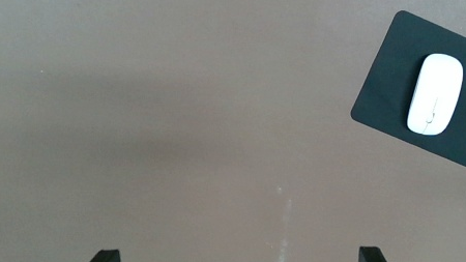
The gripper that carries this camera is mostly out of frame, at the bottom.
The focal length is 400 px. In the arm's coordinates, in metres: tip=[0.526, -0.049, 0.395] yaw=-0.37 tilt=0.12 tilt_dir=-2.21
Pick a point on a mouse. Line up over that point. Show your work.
Mouse: pixel (436, 92)
Spot straight below the gripper: (269, 89)
Offset right in the picture ≈ 0.222 m
Offset up in the picture ≈ -0.004 m
Picture right, in the arm's axes = (cos(yaw), sin(yaw)) = (cos(-0.37), sin(-0.37)) = (0.932, -0.362)
Picture up, in the arm's axes = (-sin(yaw), cos(yaw)) = (0.362, 0.932)
Move = offset right · picture right + offset up · picture up = 0.222 · (0.932, -0.362) + (-0.004) · (0.362, 0.932) = (0.205, -0.084) m
Goal = tip + move = (0.526, -0.049) + (0.205, -0.084) = (0.731, -0.133) m
Length of the move = √(0.205² + (-0.084)²) = 0.222 m
Already lined up (within 0.02 m)? 0.222 ≥ 0.02, so no
